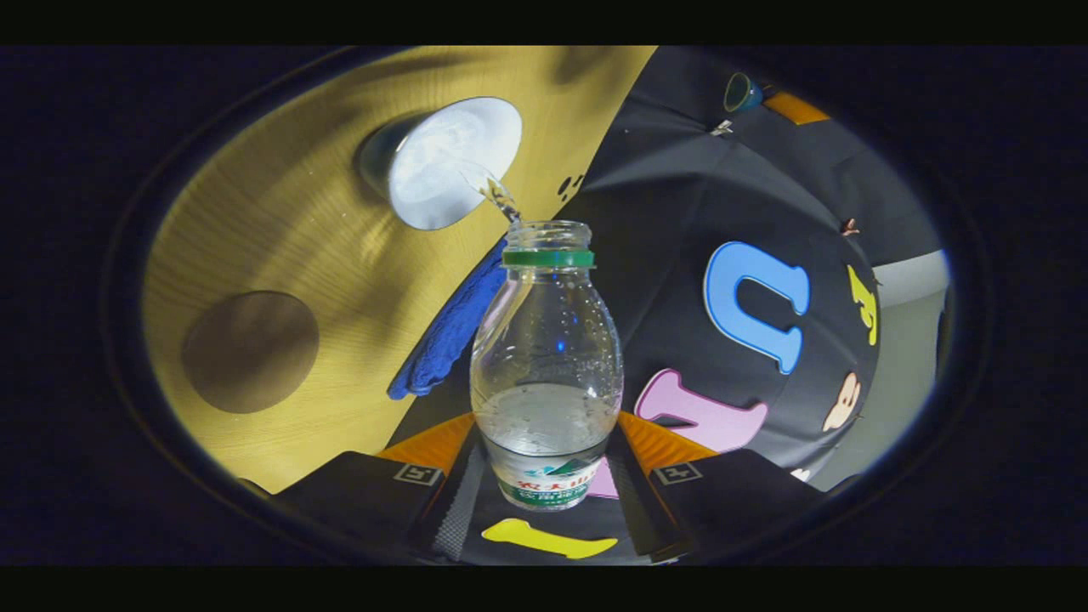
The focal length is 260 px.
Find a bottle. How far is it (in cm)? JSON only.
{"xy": [546, 371], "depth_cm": 9.2}
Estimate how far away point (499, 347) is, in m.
0.10
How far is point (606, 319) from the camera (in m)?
0.10
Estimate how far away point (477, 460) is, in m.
0.10
